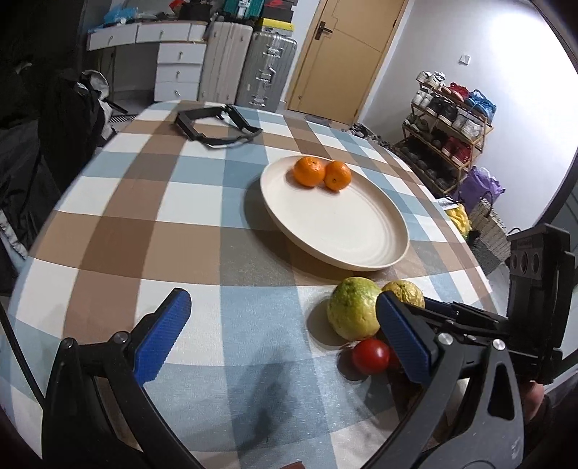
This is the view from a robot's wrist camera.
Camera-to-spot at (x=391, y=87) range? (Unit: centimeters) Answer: 185.5 centimeters.
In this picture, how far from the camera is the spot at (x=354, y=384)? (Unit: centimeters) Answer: 13.5 centimeters.
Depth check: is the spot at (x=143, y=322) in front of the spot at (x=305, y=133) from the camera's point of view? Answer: Yes.
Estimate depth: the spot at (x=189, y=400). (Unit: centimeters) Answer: 9.9 centimeters.
